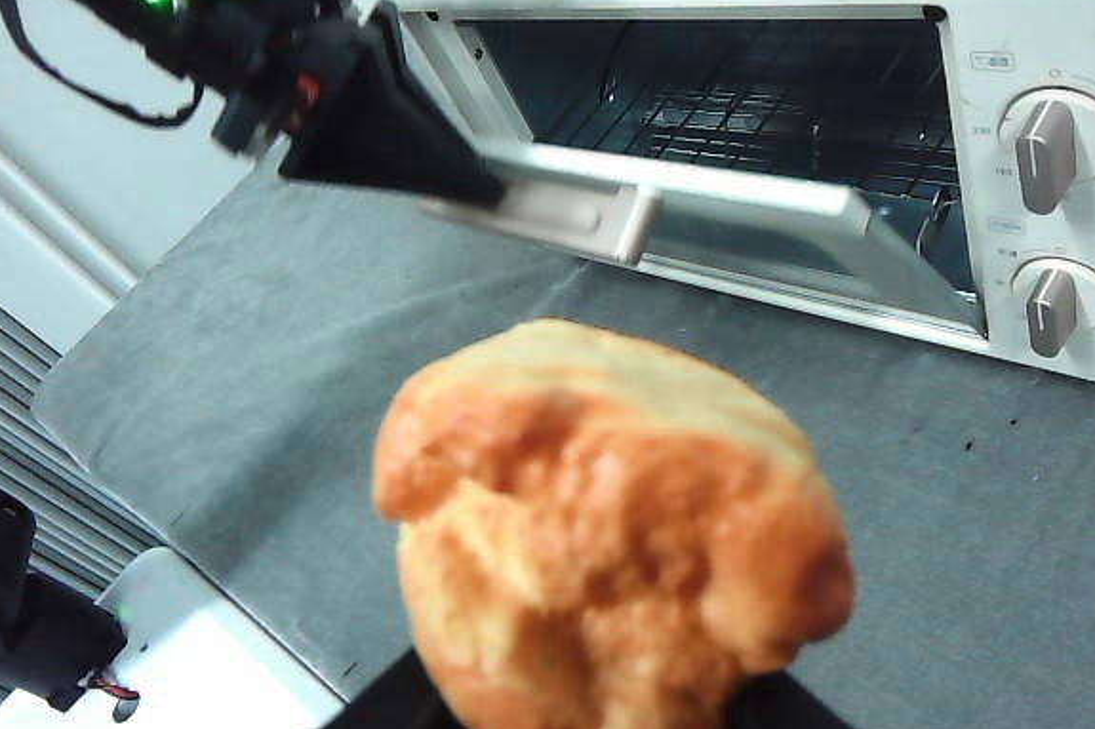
Operator: Does the golden-brown bread or the oven sit farther from the camera? Answer in JSON.
Robot: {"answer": "oven"}
Operator: open gripper how much for the golden-brown bread in millimeters? Answer in JSON.
Robot: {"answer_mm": 47}
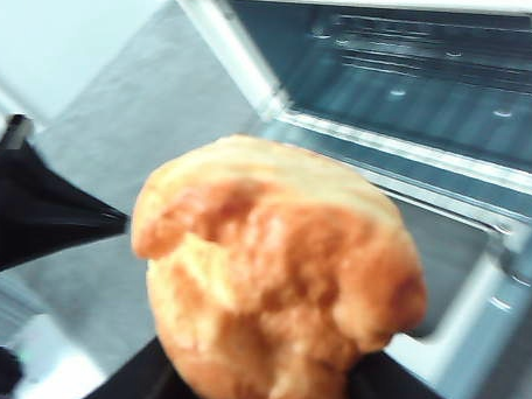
Operator: Does the golden-brown bread or the open oven sit farther from the camera? Answer in JSON.
Robot: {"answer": "open oven"}
